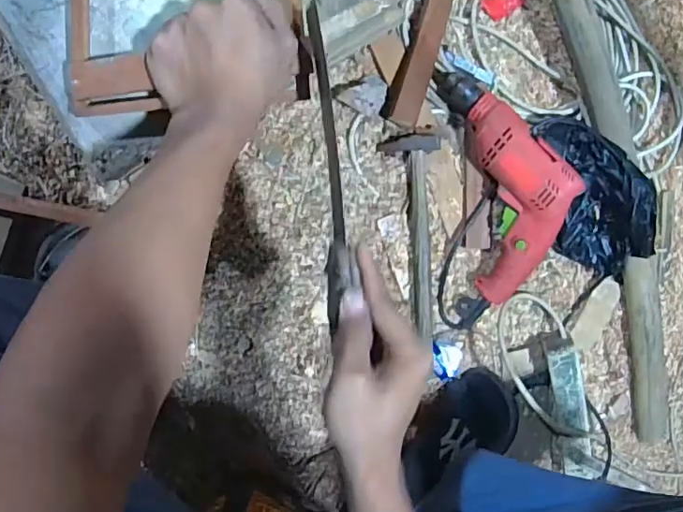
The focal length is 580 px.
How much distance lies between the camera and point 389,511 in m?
0.379

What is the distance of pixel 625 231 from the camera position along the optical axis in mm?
626

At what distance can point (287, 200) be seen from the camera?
0.651 m

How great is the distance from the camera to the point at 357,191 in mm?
653

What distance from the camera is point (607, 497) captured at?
480 mm

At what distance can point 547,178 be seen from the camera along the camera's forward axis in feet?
1.948

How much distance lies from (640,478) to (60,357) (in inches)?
34.06

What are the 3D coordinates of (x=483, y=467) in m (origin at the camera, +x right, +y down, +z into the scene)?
(0.172, 0.241, 0.623)

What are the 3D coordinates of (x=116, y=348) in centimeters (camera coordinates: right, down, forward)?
(-10.2, 4.3, 24.8)

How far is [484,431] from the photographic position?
0.703 m

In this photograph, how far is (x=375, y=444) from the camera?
0.373m

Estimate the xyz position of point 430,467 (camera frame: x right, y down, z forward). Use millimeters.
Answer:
(113, 249, 654)

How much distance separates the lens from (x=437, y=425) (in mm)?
694

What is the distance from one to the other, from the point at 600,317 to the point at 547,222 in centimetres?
18.3
